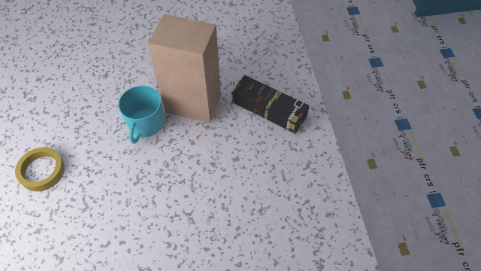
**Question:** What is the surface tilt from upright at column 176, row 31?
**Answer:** About 90°

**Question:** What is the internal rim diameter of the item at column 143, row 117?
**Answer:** About 0.092 m

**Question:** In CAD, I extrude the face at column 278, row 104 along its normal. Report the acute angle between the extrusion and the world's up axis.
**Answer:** About 0°

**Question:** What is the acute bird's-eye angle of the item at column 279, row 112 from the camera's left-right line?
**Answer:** About 32°

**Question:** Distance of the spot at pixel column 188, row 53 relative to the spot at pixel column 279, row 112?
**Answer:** About 0.272 m

